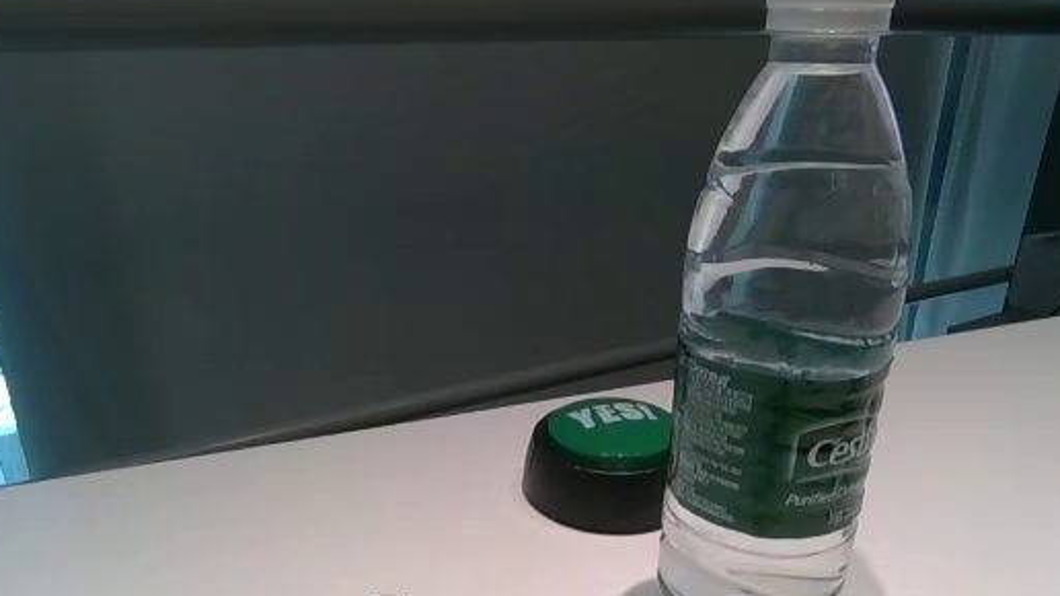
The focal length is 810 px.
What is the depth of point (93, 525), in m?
0.36
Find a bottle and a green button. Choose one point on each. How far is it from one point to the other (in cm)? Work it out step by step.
Bottle: at (796, 268), depth ≈ 20.4 cm
Green button: at (607, 434), depth ≈ 35.9 cm
Difference across the image ≈ 5.8 cm
Depth difference = 35.9 - 20.4 = 15.5 cm
Total distance = sqrt(difference across the image^2 + depth difference^2) = sqrt(5.8^2 + 15.5^2) = 16.5 cm
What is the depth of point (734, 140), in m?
0.22
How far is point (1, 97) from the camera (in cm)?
65.7
